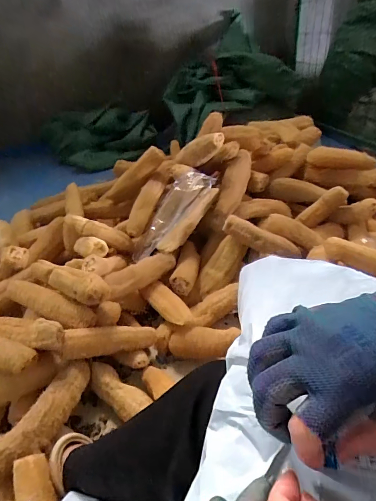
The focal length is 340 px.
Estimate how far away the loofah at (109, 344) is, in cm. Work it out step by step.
Edge pixels: (62, 344), (157, 337)
Physical size ≈ 21.6 cm
Apparent size = √((157 - 62)² + (344 - 337)²) = 95 px
Distance = focal length × physical size / apparent size = 340 × 21.6 / 95 = 77.3 cm
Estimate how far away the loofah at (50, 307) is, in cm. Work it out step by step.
Edge pixels: (8, 285), (93, 326)
Physical size ≈ 22.2 cm
Apparent size = √((93 - 8)² + (326 - 285)²) = 94 px
Distance = focal length × physical size / apparent size = 340 × 22.2 / 94 = 80.3 cm
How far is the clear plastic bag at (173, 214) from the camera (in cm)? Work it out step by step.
Edge pixels: (205, 174), (132, 259)
Physical size ≈ 33.3 cm
Apparent size = √((205 - 132)² + (259 - 174)²) = 112 px
Distance = focal length × physical size / apparent size = 340 × 33.3 / 112 = 101.1 cm
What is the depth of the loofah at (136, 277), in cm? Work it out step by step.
Edge pixels: (110, 289), (175, 258)
Physical size ≈ 19.7 cm
Apparent size = √((175 - 110)² + (289 - 258)²) = 72 px
Distance = focal length × physical size / apparent size = 340 × 19.7 / 72 = 93.0 cm
